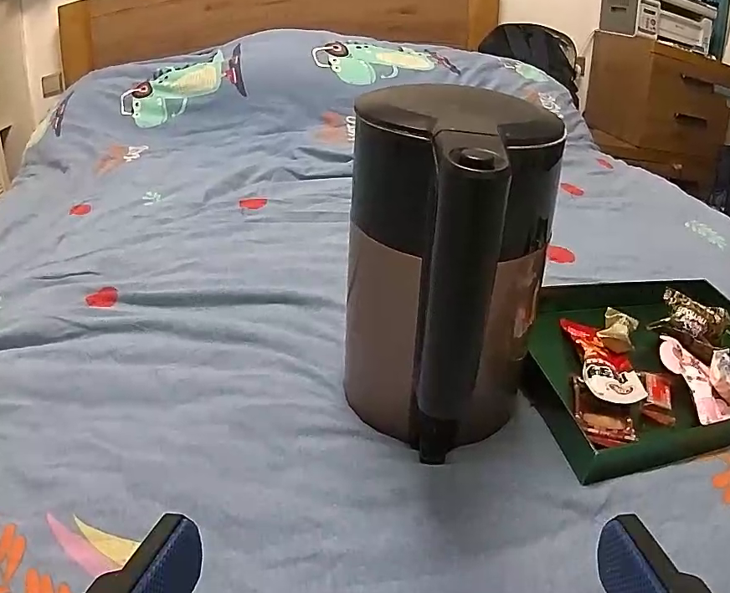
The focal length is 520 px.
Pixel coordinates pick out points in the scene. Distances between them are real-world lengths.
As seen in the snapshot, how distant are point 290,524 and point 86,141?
3.964ft

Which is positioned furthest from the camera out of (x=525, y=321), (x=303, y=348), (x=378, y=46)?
(x=378, y=46)

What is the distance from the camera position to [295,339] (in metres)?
0.46

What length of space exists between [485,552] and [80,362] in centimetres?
39.0

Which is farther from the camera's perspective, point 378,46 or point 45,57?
point 45,57

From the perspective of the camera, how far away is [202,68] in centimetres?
121.1

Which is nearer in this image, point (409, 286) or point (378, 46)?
point (409, 286)

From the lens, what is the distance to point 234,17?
1.55 m

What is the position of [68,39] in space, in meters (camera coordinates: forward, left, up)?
(1.438, 1.044, 0.951)

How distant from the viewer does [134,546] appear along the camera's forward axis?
0.915 ft

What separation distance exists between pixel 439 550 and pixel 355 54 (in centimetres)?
122.1

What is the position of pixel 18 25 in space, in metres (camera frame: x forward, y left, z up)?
(1.407, 1.289, 1.076)

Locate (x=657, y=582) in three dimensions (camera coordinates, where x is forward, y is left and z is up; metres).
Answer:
(0.071, -0.053, -0.050)

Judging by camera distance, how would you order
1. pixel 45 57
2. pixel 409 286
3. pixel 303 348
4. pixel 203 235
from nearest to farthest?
pixel 409 286, pixel 303 348, pixel 203 235, pixel 45 57

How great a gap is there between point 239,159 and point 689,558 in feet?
3.19

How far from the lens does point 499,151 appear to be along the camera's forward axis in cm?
21.7

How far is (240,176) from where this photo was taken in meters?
0.86

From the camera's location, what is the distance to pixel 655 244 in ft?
2.18

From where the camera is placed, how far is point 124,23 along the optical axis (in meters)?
1.48

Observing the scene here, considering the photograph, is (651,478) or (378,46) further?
(378,46)

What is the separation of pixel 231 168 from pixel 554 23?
1545mm

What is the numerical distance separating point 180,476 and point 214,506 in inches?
1.55

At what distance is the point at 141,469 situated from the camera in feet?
1.09
